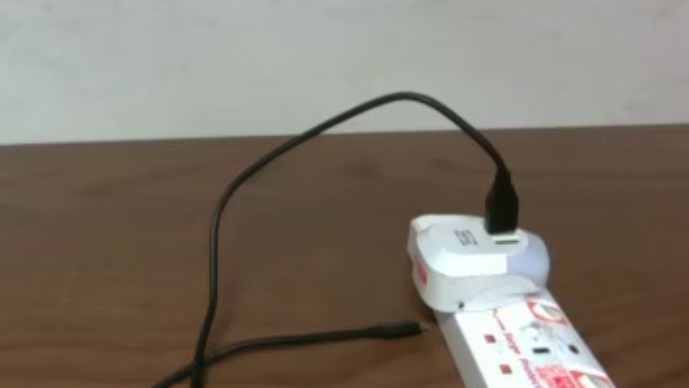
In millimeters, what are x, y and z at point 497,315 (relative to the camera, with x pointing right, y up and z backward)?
(81, -66, -348)

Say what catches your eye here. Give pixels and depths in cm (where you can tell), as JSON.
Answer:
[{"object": "socket", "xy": [530, 381], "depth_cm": 30.4}, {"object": "cable", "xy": [214, 276]}]

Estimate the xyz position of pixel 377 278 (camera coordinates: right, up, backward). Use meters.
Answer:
(0.020, -0.055, -0.409)

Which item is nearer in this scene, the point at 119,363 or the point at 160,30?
the point at 119,363

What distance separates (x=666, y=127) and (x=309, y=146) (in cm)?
34.7

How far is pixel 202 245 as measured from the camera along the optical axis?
435 mm

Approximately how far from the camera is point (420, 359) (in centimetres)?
34.2

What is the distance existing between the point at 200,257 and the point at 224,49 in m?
0.226

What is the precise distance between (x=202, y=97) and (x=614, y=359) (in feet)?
1.327

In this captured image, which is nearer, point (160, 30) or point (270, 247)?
point (270, 247)

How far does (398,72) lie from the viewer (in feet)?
1.973

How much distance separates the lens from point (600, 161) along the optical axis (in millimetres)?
573

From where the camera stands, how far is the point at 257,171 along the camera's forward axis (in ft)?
1.771

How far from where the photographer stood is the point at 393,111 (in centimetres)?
61.9

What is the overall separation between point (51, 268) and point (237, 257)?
12.6 cm

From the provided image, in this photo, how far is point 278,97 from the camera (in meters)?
0.595

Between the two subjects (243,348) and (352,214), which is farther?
(352,214)

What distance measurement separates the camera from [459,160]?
22.42 inches
